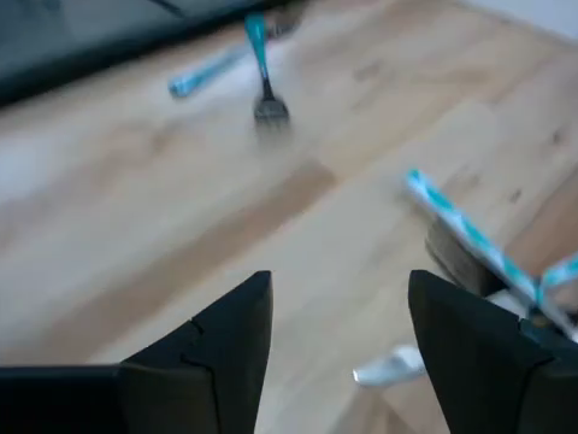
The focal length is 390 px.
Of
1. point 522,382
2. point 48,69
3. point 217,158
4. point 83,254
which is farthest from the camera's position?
point 48,69

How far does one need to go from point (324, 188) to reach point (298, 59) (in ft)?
0.53

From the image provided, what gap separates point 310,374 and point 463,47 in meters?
0.34

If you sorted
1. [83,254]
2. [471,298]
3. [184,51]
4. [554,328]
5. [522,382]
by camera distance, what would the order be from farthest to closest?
[184,51] > [83,254] > [554,328] > [471,298] > [522,382]

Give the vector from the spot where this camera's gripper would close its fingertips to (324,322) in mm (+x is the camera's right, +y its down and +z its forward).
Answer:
(3, 31, 81)

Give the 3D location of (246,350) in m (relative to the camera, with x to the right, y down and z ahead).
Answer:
(-0.008, 0.026, 0.077)

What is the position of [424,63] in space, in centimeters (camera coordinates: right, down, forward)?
(12.3, -13.9, 34.8)

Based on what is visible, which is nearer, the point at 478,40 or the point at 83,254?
the point at 83,254

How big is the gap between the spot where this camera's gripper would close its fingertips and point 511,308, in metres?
0.13

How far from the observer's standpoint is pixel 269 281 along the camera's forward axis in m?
0.10

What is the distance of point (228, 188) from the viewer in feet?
0.82

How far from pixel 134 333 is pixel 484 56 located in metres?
0.37

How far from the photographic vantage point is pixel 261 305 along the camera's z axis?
0.09 m

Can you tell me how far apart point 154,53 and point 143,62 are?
0.59 inches

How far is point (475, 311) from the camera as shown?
0.08 meters

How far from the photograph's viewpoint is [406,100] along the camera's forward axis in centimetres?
31.1

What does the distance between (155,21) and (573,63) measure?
1.265ft

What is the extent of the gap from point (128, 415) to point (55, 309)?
19.3cm

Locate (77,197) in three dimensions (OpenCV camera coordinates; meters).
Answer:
(-0.131, -0.012, 0.248)

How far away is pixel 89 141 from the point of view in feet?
0.93

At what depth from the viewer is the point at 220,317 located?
7.7 centimetres

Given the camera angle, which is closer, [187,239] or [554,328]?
[554,328]

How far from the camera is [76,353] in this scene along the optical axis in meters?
0.18

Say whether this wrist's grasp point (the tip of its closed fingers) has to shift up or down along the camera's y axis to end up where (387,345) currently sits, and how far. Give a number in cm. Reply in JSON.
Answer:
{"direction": "down", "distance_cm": 4.1}

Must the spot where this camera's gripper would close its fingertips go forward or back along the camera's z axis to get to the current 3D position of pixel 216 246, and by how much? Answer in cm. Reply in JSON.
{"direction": "forward", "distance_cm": 11.2}

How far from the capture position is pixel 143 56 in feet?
1.16

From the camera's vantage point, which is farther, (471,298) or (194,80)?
(194,80)
